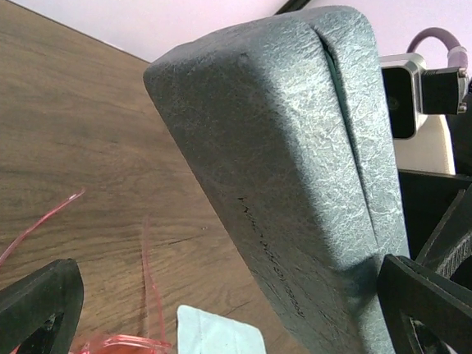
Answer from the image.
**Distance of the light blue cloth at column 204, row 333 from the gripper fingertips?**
approximately 29.2 centimeters

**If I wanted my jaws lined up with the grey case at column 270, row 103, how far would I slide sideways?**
right 0.8 centimeters

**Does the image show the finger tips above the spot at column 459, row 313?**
yes

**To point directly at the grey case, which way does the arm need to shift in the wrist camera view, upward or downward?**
up

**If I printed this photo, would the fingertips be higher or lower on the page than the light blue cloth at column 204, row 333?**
higher

